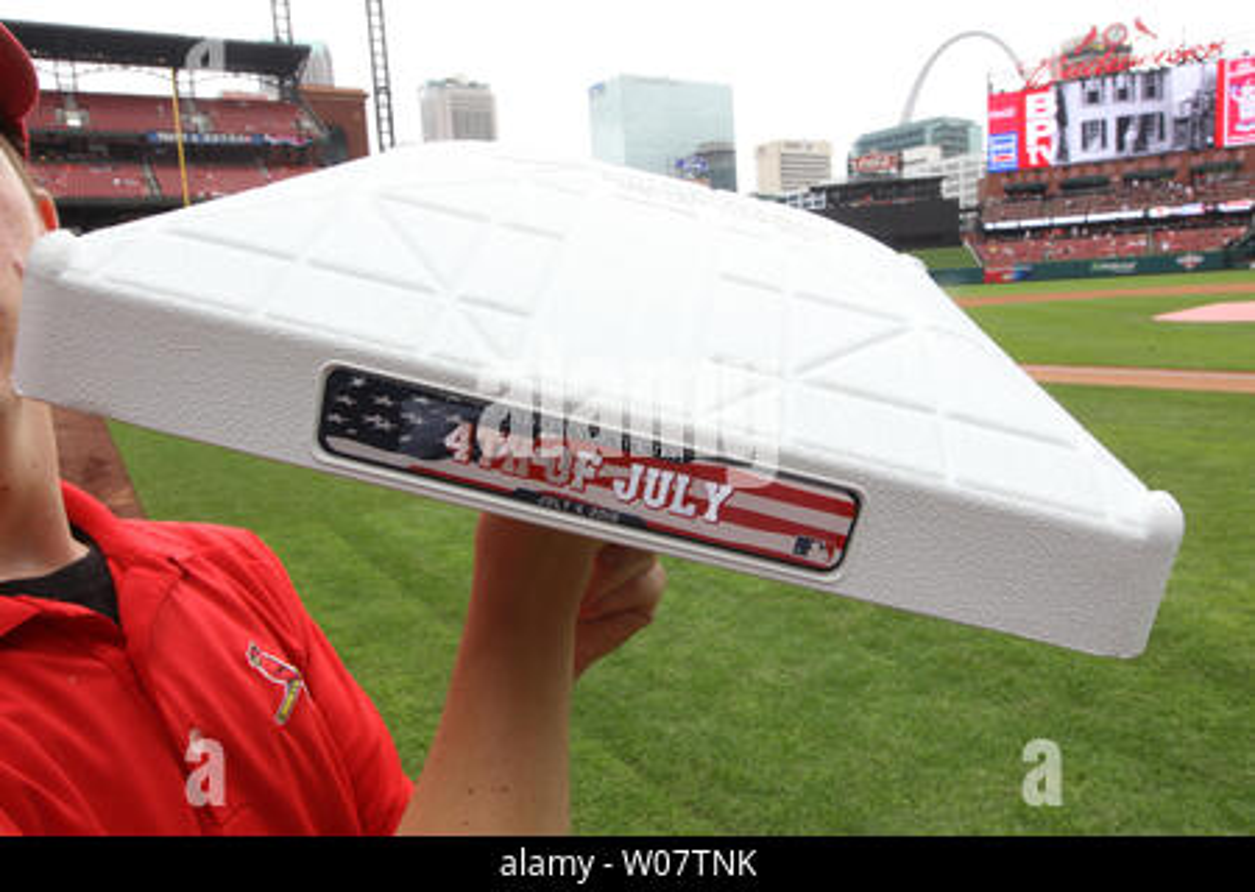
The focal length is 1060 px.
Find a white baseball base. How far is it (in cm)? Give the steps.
Pixel: (617, 377)
Edges: (40, 243), (1178, 511)
Size in the image = √((1178 - 40)² + (511 - 243)²) = 1169 px
Actual size ≈ 37.8 cm
Depth = focal length × actual size / size in the image = 1060 × 37.8 / 1169 = 34.3 cm
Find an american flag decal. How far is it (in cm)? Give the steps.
Pixel: (581, 472)
Edges: (324, 411), (849, 533)
Size in the image = √((849 - 324)² + (533 - 411)²) = 539 px
Actual size ≈ 17.2 cm
Depth = focal length × actual size / size in the image = 1060 × 17.2 / 539 = 33.8 cm
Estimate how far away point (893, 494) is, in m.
0.34
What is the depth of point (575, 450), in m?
0.34
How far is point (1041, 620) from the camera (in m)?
0.34
